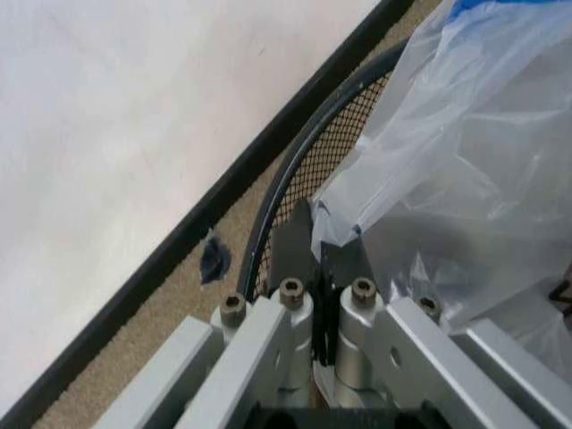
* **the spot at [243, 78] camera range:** 34.3 cm.
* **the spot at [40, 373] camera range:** 40.3 cm.
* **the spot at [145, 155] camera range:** 31.9 cm.
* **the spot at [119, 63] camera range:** 25.4 cm.
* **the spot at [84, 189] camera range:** 29.7 cm.
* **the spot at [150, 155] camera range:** 32.3 cm.
